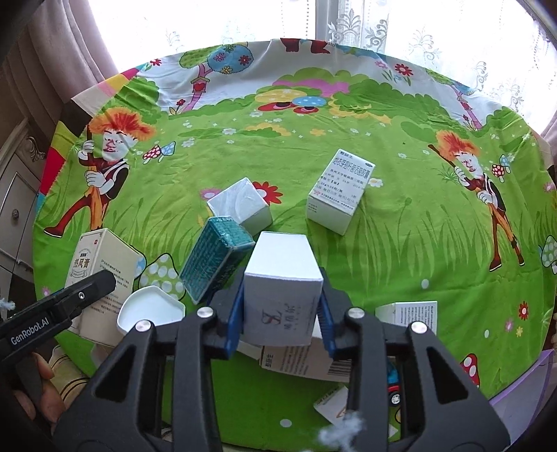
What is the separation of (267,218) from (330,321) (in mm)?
129

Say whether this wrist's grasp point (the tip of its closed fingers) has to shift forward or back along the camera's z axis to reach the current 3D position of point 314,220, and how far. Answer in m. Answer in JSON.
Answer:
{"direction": "forward", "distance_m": 0.071}

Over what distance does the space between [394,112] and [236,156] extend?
28.1cm

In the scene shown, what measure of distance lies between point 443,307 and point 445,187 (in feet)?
0.511

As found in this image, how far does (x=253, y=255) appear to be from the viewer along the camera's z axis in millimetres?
113

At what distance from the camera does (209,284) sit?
5.67 inches

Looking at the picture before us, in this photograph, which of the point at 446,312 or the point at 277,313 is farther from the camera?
the point at 446,312

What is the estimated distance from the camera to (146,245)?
0.198 metres

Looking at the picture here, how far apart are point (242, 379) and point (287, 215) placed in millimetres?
159

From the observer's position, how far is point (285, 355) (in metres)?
0.112

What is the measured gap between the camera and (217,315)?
7.5cm

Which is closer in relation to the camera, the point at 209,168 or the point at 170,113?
the point at 209,168

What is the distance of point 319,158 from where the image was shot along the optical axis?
0.816 feet

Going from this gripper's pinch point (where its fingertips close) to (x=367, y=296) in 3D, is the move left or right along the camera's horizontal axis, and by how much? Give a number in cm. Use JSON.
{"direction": "right", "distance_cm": 7.3}

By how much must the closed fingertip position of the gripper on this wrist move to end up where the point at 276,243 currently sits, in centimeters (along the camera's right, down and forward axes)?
(-0.5, -1.9, 0.9)

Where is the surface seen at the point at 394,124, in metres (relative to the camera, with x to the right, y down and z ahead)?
(0.181, -0.147, 0.287)

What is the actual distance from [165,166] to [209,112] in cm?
13.1

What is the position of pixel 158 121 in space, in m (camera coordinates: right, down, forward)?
(-0.227, -0.173, 0.319)

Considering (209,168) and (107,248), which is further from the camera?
(209,168)

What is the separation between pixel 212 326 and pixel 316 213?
5.35 inches

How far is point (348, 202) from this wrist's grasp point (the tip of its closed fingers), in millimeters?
81

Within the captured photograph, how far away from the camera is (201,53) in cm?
35.7

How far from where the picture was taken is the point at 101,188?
0.778ft

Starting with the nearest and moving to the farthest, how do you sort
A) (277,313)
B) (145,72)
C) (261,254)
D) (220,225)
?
(277,313), (261,254), (220,225), (145,72)

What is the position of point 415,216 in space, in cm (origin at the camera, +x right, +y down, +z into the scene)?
(14.6, 0.1, 20.2)

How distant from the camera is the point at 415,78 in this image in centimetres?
33.3

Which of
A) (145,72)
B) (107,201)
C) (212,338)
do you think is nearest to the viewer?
(212,338)
